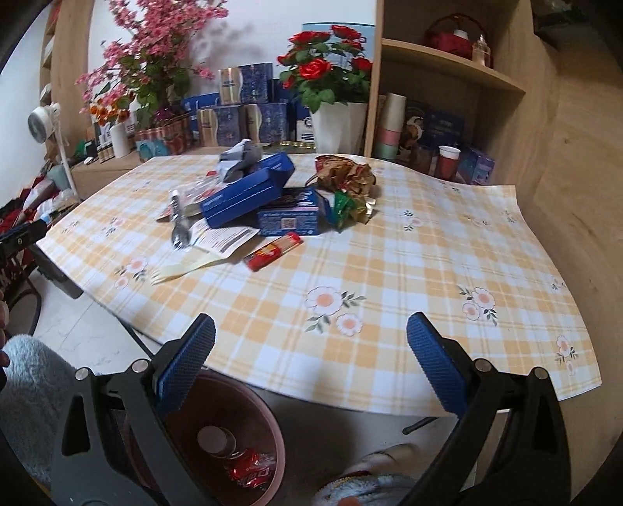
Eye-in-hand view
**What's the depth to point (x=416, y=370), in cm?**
Around 18.5 cm

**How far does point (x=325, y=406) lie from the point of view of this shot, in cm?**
Around 16.6 cm

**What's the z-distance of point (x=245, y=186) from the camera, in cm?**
Around 29.1 cm

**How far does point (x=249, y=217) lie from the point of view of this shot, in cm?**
Around 34.8 cm

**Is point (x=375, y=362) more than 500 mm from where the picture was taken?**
No

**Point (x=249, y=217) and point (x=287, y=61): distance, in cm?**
Around 47.1 cm

